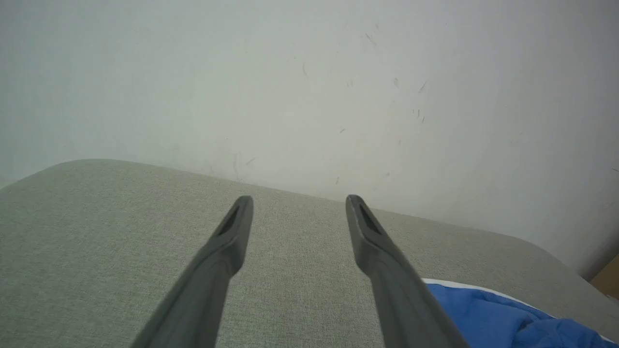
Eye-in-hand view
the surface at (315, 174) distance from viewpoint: 612 mm
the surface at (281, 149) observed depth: 580 mm
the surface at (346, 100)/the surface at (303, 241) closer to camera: the surface at (303, 241)
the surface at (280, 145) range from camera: 576 mm
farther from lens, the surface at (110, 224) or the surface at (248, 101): the surface at (248, 101)
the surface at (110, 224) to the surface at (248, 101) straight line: 346 mm
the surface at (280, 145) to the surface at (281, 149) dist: 9 mm
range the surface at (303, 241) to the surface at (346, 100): 341 mm
